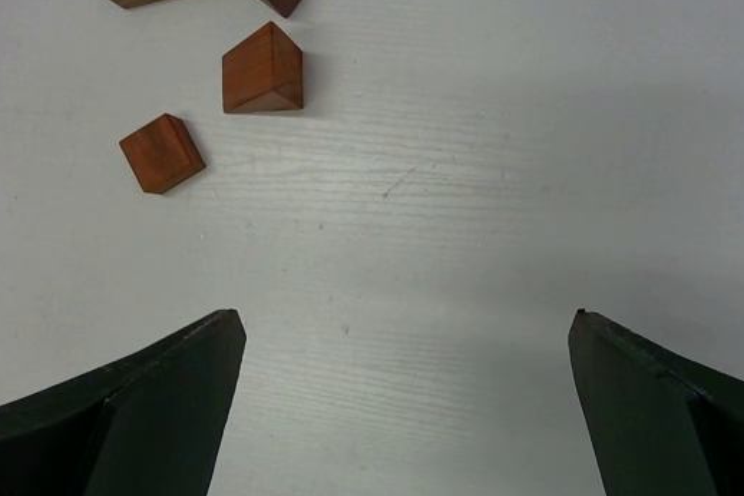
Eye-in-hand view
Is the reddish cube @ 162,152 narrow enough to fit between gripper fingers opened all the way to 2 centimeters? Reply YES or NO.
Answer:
NO
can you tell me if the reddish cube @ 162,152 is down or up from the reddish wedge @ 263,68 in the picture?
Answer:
down
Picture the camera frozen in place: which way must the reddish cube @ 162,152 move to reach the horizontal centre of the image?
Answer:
right
